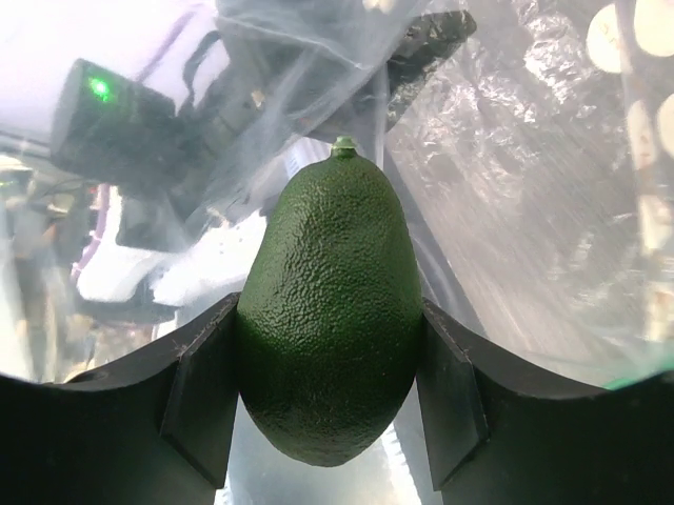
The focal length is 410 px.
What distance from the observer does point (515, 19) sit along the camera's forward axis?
418 millimetres

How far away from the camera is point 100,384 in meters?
0.063

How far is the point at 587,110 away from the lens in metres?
0.356

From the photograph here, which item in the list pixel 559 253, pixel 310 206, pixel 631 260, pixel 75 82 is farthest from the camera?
pixel 559 253

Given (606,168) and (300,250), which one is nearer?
(300,250)

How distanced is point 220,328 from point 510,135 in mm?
383

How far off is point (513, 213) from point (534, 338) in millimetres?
117

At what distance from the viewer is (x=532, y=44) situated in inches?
15.77

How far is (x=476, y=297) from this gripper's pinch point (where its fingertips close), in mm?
291

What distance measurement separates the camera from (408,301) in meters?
0.115

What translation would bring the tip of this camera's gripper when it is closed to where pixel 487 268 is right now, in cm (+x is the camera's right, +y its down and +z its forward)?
(14.7, -0.2, 25.2)

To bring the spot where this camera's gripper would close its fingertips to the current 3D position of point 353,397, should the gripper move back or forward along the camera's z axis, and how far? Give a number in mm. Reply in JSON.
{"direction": "back", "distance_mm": 38}

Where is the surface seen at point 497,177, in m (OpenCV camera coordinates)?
(0.157, -0.074, 0.407)

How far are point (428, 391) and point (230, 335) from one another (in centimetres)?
5.7

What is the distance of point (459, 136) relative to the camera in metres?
0.446

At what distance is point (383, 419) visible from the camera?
0.394 ft

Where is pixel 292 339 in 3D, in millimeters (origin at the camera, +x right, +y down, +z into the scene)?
(-12, 23, 108)

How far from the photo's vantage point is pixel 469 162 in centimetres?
43.2

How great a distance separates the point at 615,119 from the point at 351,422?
356mm

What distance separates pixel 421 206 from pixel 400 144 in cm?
9.1

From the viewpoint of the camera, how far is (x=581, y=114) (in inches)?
14.11

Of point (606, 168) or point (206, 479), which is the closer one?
point (206, 479)

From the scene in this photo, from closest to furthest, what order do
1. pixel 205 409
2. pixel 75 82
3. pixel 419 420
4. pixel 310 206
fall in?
pixel 205 409
pixel 310 206
pixel 75 82
pixel 419 420

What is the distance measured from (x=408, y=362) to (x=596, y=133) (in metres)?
0.333

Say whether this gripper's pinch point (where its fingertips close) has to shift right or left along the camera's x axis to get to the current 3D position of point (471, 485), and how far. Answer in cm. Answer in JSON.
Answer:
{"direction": "right", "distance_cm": 2.9}

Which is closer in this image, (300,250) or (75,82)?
(300,250)

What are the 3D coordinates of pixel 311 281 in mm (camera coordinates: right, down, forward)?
(-7, 8, 108)
